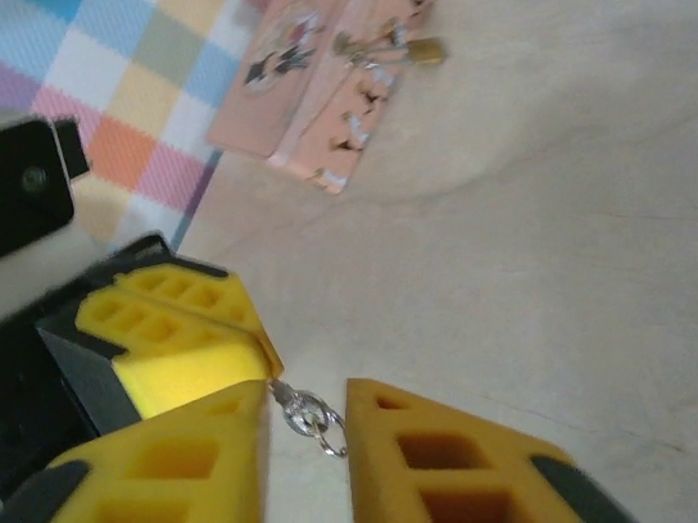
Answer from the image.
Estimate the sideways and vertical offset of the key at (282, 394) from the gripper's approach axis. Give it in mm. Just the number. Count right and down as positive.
-6, +32
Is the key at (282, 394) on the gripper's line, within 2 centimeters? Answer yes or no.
No.
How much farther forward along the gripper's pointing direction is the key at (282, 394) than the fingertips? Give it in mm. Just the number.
35
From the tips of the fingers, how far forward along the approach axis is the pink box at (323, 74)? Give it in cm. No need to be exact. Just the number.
39
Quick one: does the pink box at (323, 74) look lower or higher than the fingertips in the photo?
Higher.
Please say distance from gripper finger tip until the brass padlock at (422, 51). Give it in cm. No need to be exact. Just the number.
42
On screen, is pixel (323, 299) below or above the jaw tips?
Above.
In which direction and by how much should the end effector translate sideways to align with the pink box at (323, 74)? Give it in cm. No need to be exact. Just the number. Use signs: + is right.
+2
